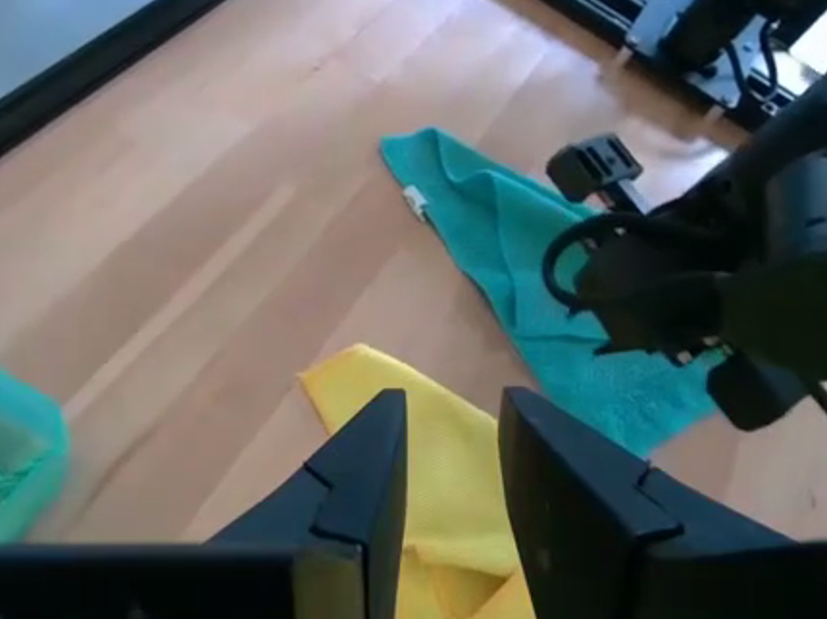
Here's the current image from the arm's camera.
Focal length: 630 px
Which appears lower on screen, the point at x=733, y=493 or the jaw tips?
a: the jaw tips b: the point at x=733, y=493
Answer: b
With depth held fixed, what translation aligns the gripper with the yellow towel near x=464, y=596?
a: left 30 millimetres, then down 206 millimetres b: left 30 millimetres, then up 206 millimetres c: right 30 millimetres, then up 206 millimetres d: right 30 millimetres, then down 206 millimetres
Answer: d
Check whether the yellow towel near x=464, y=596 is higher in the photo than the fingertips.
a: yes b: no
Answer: b
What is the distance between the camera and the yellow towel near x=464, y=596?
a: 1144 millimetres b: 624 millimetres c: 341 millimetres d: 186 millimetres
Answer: c
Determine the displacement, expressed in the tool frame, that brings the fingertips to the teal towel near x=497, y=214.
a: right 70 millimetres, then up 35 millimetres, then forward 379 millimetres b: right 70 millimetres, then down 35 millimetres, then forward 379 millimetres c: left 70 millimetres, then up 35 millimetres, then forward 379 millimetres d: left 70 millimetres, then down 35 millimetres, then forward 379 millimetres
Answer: b
